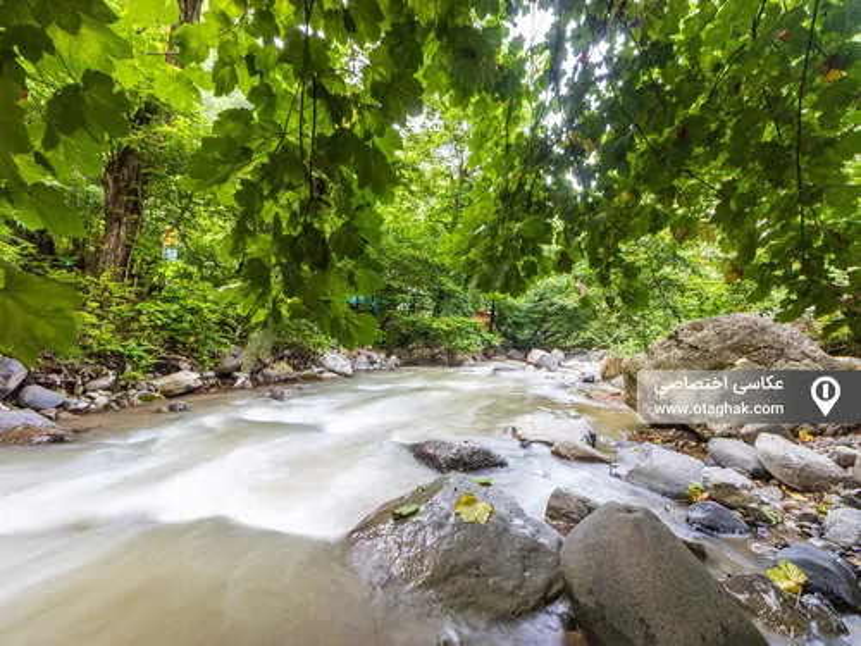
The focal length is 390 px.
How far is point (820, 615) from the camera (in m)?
1.933
